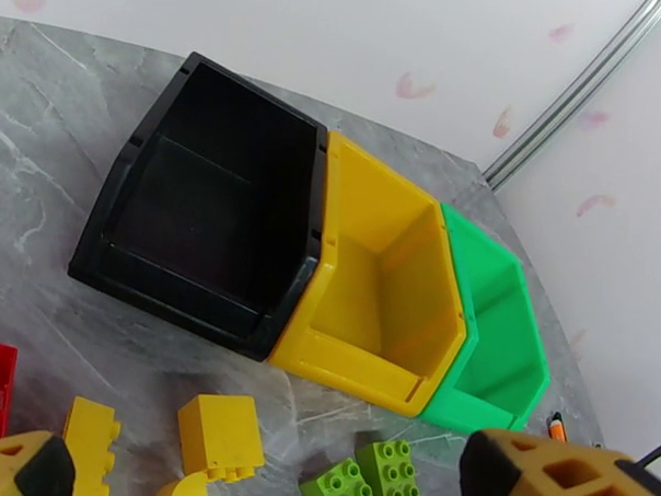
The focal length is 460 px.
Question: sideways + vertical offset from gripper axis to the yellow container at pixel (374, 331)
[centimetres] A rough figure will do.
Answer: 8 cm to the right, 15 cm down.

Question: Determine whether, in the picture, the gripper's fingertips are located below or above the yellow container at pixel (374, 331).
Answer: Below.

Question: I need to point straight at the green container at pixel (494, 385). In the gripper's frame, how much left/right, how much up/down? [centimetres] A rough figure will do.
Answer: 20 cm to the right, 20 cm down.

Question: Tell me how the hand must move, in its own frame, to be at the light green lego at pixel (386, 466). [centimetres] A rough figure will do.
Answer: 7 cm to the right, 16 cm down, 10 cm forward.

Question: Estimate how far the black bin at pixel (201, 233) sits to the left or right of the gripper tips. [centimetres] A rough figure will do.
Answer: 5 cm to the left.

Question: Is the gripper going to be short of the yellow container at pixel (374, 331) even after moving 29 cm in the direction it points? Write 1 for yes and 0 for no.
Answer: 0

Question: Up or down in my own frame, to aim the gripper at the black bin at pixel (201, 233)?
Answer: Down.

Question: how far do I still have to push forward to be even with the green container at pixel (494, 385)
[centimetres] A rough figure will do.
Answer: Approx. 20 cm.

